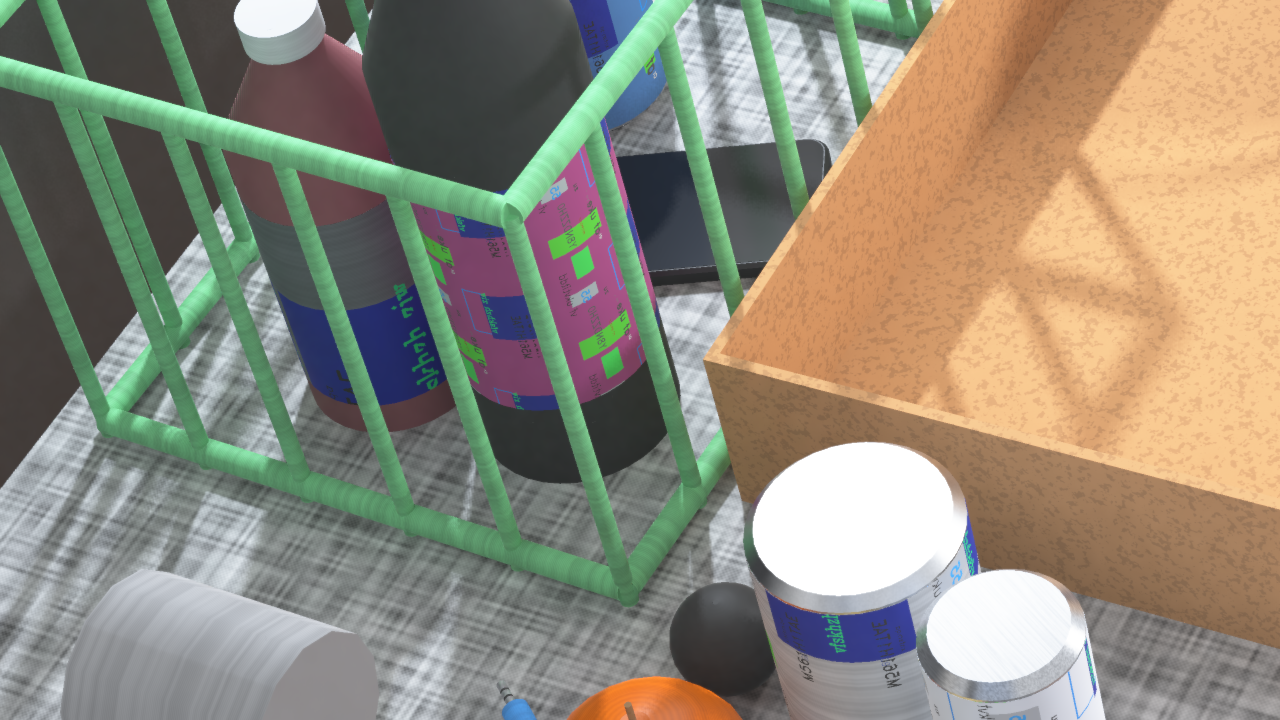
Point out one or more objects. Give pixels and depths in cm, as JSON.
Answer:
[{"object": "ball", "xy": [721, 640], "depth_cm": 152.2}, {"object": "plug", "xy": [514, 705], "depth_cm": 155.4}]

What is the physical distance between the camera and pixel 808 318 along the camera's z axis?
1.617 meters

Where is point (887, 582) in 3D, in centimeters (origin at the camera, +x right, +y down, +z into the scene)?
(7.9, 7.1, 142.5)

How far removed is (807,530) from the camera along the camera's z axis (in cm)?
144.7

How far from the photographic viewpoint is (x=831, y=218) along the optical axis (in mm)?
1614

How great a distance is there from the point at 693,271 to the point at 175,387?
7.95 inches

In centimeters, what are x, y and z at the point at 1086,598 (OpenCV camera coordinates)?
(15.6, 8.3, 154.9)

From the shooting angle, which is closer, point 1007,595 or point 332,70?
point 1007,595

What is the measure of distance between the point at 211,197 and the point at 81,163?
0.362 m

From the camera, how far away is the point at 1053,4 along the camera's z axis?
1.744 m

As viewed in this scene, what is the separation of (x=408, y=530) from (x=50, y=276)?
16.3 centimetres

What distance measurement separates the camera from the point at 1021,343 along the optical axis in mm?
1635

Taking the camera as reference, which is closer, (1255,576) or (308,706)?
(308,706)

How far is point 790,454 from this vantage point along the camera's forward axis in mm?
1576

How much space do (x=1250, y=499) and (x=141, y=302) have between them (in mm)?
416

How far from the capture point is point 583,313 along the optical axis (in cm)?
157.9

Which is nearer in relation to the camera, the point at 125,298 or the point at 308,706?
the point at 308,706

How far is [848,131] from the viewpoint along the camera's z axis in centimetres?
173.7
